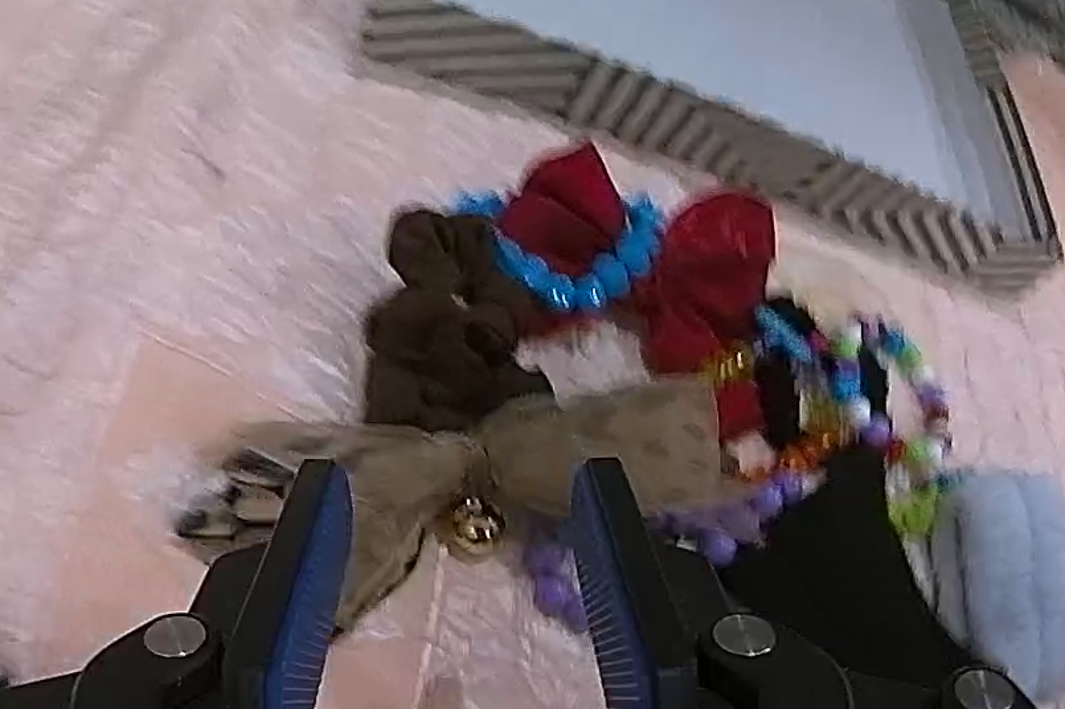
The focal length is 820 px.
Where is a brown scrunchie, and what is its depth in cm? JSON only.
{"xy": [445, 336], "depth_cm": 20.5}
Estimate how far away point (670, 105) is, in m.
0.278
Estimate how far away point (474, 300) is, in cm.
21.5
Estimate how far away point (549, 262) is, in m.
0.238
